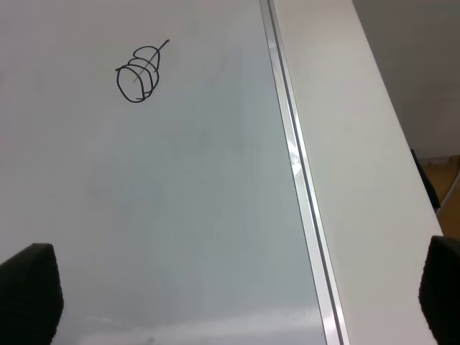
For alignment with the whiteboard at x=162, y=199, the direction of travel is left.
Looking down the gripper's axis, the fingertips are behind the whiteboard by 27 centimetres.
